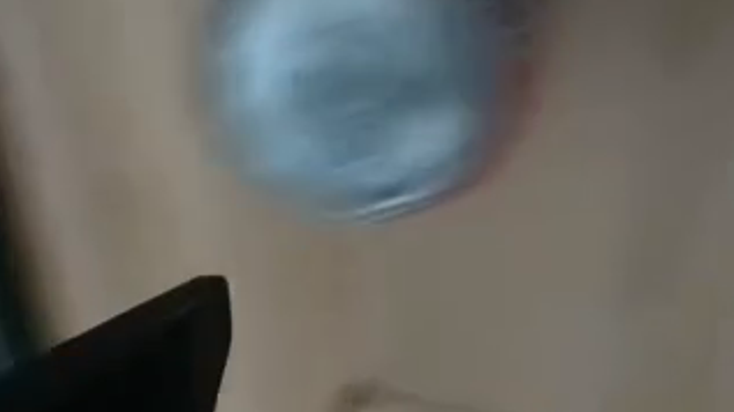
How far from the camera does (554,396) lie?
28.5 centimetres

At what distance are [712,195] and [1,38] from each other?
12.21 inches

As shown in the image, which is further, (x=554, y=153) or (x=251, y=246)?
(x=251, y=246)

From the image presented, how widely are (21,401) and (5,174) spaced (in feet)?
1.12

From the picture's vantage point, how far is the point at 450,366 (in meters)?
0.29

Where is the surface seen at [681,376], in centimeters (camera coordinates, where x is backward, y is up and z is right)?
(-26.6, -6.2, 11.5)

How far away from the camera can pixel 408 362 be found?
0.30 meters

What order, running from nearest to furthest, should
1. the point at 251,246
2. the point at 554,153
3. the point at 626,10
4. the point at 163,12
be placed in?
the point at 626,10, the point at 554,153, the point at 163,12, the point at 251,246

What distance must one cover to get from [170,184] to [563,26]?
0.20m

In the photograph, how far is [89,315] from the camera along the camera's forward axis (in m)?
0.40

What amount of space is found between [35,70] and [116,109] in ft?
0.14

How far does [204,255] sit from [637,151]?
0.686 feet

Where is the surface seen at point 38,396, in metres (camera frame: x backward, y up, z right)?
(-0.072, -0.017, -0.030)

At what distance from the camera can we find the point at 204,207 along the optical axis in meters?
0.35

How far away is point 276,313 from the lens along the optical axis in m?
0.36

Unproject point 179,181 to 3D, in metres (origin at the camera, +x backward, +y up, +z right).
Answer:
(-0.351, 0.011, -0.085)

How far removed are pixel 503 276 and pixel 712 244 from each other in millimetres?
73

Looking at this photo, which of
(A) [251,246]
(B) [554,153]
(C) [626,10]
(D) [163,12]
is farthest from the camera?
(A) [251,246]

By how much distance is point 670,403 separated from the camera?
27.2 centimetres

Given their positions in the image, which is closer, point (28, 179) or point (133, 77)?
point (133, 77)

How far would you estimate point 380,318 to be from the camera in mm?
296

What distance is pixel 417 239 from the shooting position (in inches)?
10.99

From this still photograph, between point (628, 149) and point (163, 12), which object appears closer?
point (628, 149)
